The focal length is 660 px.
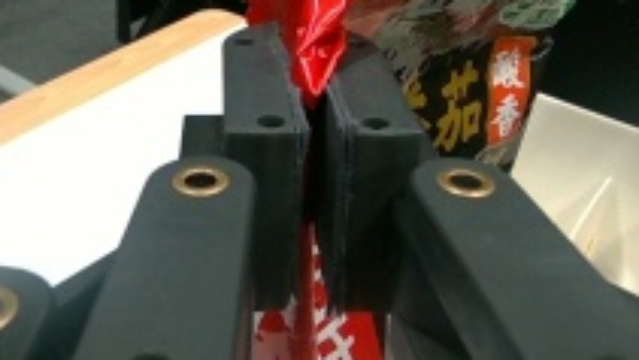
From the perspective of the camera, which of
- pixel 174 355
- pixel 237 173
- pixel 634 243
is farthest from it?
pixel 634 243

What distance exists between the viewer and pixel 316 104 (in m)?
0.099

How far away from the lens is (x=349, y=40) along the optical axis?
10.6 cm

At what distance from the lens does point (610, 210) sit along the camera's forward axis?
1.291 ft

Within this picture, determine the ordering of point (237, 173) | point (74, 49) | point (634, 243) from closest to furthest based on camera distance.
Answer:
point (237, 173) → point (634, 243) → point (74, 49)

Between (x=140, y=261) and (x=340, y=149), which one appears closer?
(x=140, y=261)

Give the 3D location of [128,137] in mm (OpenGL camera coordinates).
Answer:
(-144, 32, -483)

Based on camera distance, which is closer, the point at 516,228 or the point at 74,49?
the point at 516,228

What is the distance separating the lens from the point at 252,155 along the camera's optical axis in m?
0.086

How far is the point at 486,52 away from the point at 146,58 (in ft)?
1.691

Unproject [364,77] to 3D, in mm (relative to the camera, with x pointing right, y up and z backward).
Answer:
(6, 15, -97)

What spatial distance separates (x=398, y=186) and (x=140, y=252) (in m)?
0.035

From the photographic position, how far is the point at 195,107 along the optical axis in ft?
1.726

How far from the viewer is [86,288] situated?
0.069 m

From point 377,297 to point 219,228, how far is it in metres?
0.032

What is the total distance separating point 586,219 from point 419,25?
294 mm

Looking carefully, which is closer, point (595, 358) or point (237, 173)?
point (595, 358)

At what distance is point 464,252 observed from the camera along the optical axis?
2.64 inches

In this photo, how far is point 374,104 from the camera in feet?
0.293

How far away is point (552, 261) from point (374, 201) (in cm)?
2.5

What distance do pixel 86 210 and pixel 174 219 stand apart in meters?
0.369

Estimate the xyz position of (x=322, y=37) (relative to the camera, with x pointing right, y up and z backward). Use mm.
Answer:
(0, 22, -101)

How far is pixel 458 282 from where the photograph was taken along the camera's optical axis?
0.066 m
